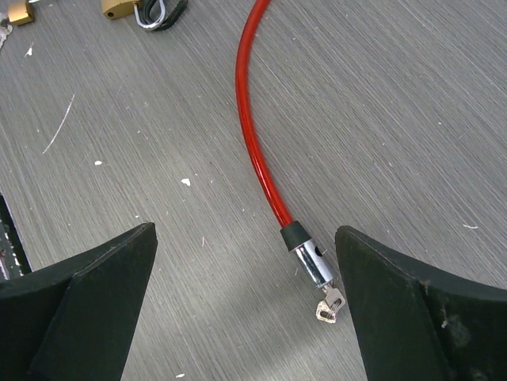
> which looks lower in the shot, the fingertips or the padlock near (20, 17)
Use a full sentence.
In the shot, the fingertips appear lower than the padlock near (20, 17).
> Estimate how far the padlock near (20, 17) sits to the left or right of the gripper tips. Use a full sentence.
Relative to the jaws, the side-to-side position of the padlock near (20, 17) is 29.0 centimetres left.
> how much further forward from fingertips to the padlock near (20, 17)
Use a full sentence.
Only counting the approach direction, the padlock near (20, 17) is forward of the fingertip plane by 34.1 centimetres.
